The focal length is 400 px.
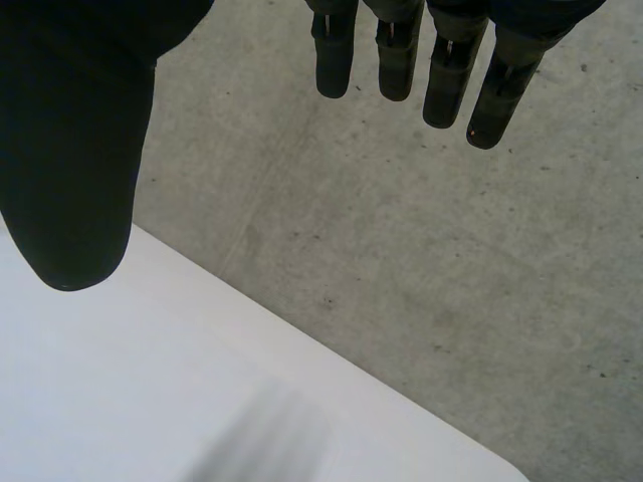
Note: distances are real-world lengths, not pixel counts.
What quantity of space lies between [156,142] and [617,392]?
35.80 inches

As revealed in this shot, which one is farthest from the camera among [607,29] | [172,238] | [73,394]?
[172,238]

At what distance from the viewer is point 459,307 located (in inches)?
26.03

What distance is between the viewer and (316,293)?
2.367 feet

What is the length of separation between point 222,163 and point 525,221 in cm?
53.2

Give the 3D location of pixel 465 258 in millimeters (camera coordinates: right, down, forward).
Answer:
(243, 34, 650)

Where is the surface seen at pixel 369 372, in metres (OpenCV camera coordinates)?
(0.092, 0.241, 0.709)

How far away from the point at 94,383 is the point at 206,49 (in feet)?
1.93

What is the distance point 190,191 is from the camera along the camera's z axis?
30.06 inches

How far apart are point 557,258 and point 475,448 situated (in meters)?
0.34

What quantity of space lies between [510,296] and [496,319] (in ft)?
0.15

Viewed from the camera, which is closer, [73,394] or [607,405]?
[73,394]

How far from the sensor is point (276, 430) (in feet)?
1.59

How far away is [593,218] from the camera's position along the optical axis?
0.60 metres

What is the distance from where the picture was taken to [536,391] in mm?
646

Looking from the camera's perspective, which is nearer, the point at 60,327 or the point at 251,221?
the point at 60,327

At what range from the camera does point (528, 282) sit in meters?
0.63

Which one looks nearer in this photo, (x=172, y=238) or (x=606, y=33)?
(x=606, y=33)

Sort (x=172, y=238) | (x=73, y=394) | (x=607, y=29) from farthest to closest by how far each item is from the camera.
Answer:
1. (x=172, y=238)
2. (x=607, y=29)
3. (x=73, y=394)

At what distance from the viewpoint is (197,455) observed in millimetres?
401

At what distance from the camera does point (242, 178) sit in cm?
73.4

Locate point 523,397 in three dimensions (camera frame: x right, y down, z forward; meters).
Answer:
(0.342, 0.265, 0.651)

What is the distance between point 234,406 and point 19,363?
0.23 m
